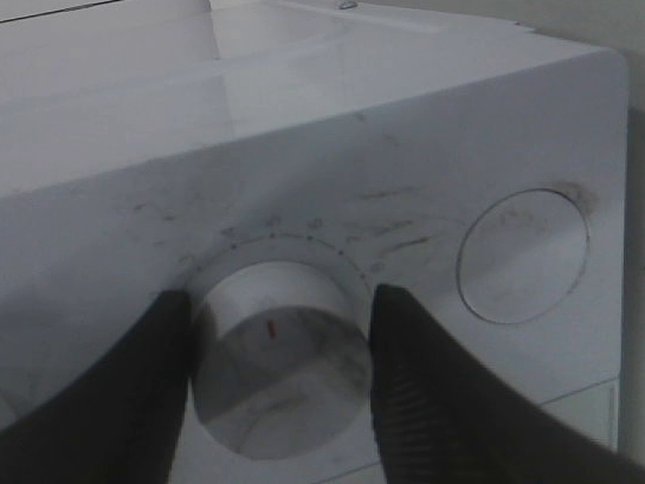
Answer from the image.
Question: Any idea how wide the flat round button is (mm)? Return JSON.
Answer: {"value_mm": 36}

Question: If I'm looking through this camera, how far away is the flat round button (mm)? Return JSON.
Answer: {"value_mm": 147}

